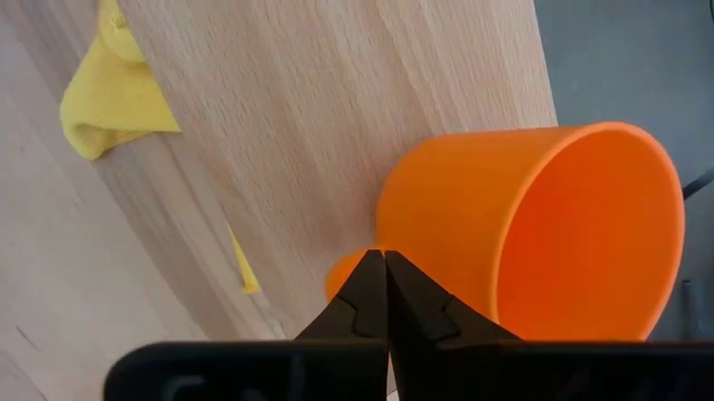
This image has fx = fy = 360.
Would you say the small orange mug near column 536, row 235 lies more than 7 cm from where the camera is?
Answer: yes
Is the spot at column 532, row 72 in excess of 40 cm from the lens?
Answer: no
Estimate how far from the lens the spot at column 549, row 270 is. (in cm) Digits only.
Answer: 16.7
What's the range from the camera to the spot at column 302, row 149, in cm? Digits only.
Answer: 16.7
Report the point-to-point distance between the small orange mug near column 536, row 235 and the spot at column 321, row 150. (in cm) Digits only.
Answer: 10.9
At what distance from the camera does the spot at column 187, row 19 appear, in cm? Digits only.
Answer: 14.2
